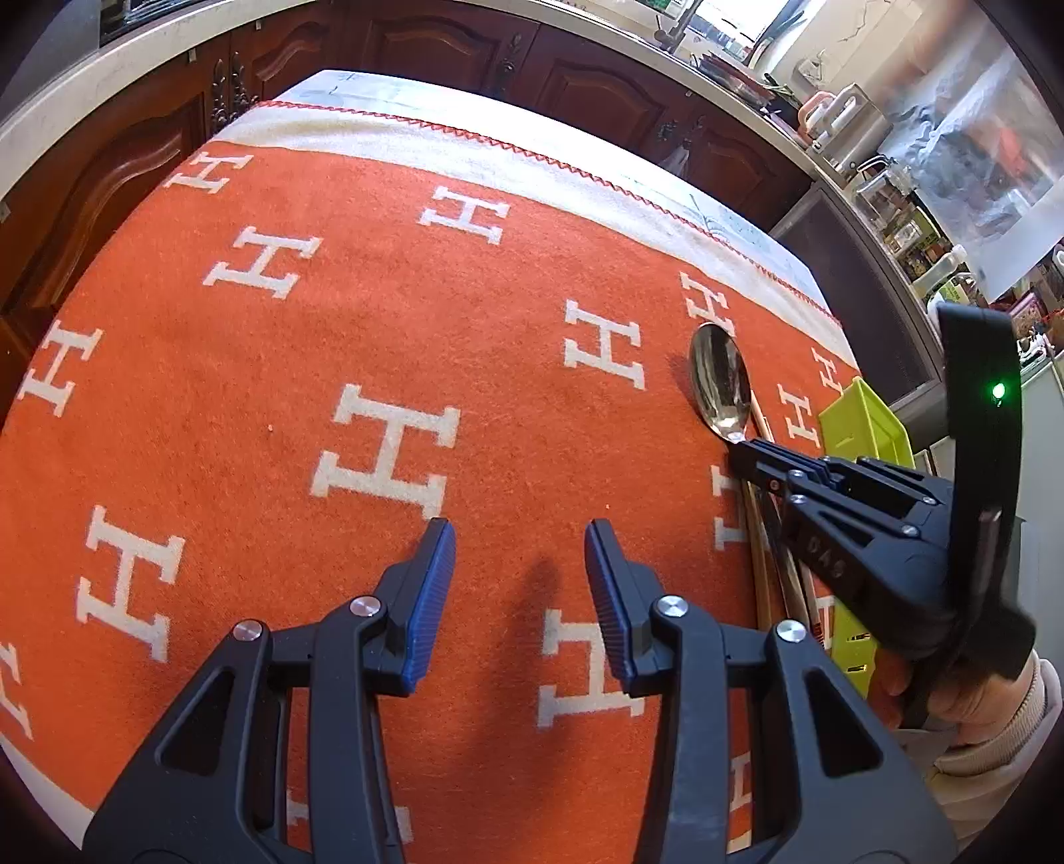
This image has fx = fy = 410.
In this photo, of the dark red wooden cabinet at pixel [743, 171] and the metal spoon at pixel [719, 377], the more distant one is the dark red wooden cabinet.
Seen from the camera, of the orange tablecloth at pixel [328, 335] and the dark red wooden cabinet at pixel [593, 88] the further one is the dark red wooden cabinet.
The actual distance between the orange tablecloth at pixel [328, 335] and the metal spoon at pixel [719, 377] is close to 19.4 cm.
